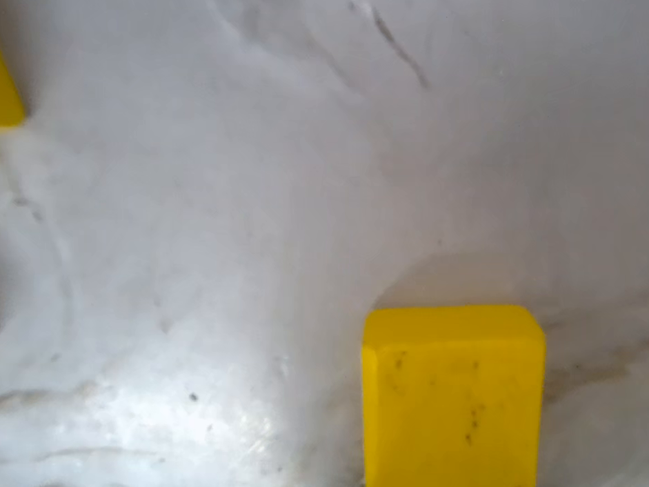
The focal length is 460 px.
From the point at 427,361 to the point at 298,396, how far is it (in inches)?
1.20

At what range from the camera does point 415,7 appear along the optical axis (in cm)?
7.3

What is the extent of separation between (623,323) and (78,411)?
102 millimetres

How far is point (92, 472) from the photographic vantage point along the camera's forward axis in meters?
0.100

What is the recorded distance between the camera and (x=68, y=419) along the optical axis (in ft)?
0.321

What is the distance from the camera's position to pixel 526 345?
68 mm

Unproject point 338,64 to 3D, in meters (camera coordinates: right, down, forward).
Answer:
(0.003, -0.026, 0.077)

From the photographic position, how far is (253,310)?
0.289ft

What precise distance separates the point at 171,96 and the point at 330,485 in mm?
72

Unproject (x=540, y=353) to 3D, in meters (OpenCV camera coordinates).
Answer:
(0.034, 0.016, 0.068)

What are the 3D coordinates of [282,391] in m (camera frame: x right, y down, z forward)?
(-0.007, 0.026, 0.091)

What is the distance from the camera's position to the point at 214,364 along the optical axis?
9.2cm

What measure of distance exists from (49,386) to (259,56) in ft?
0.215

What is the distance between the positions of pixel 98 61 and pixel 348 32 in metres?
0.037

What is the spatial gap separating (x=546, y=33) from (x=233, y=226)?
0.060m

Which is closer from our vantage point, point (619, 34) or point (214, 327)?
point (619, 34)

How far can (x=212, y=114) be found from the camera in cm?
8.1

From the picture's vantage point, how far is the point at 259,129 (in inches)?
3.19

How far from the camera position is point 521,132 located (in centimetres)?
7.4
